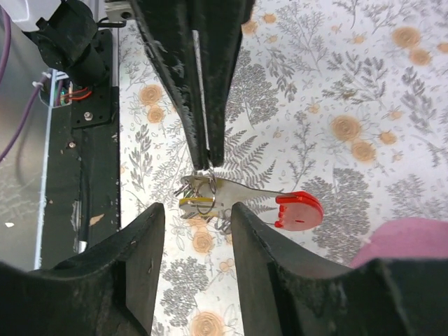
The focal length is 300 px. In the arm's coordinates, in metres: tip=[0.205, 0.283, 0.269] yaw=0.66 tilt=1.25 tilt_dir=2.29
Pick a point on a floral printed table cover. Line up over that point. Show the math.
Floral printed table cover: at (360, 108)
Where the gripper would land: (235, 258)
Offset right in the image ≈ 0.187 m
Offset up in the image ≈ 0.203 m
Image right, in the arm's axes = (cos(yaw), sin(yaw)) = (cos(0.66), sin(0.66)) = (0.790, 0.613)
Image up, in the arm's axes = (-sin(yaw), cos(yaw)) = (-0.613, 0.790)
Move = offset right × image right + offset up × image up = 0.187 × (0.790, 0.613) + 0.203 × (-0.613, 0.790) = (0.023, 0.275) m
New position = tip + move = (0.205, 0.283) + (0.023, 0.275) = (0.228, 0.558) m
Length of the move = √(0.023² + 0.275²) = 0.276 m
Lined up already (within 0.02 m)? 0.276 ≥ 0.02, so no
